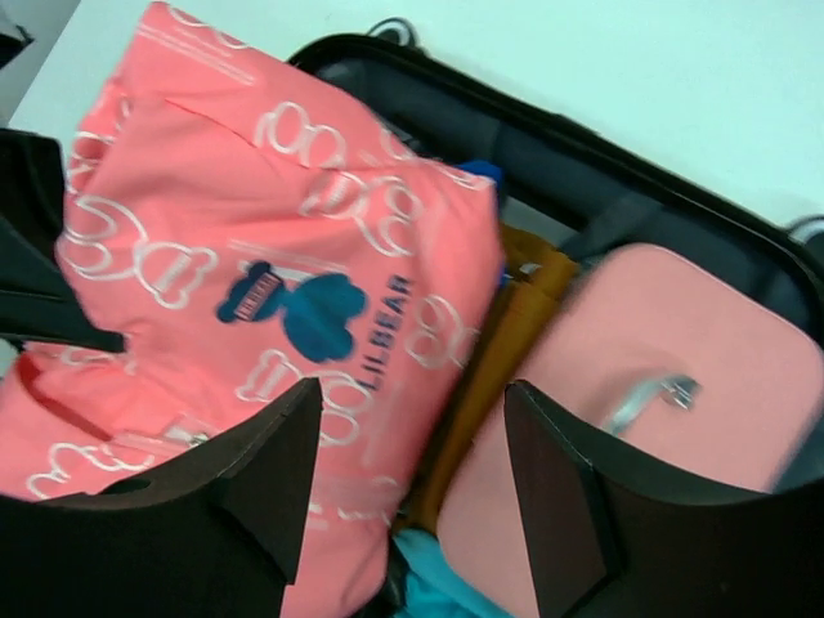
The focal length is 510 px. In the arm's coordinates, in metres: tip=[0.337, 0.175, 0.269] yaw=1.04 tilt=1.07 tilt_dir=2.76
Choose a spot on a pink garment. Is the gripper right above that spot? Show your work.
Pink garment: at (192, 169)
Where the gripper would land: (482, 400)
Offset right in the image ~ -0.106 m
Offset up in the image ~ 0.098 m
Image right, in the arm's axes = (cos(yaw), sin(yaw)) = (cos(1.04), sin(1.04)) = (0.506, 0.862)
Image up, in the arm's axes = (-sin(yaw), cos(yaw)) = (-0.862, 0.506)
Move = offset right * image right + offset up * image up = -0.106 * (0.506, 0.862) + 0.098 * (-0.862, 0.506) = (-0.138, -0.042) m
Target = tip + move = (0.337, 0.175) + (-0.138, -0.042) = (0.199, 0.133) m
Length of the move = sqrt((-0.138)**2 + (-0.042)**2) = 0.144 m
Lined up (within 0.02 m)? 0.144 >= 0.02, so no
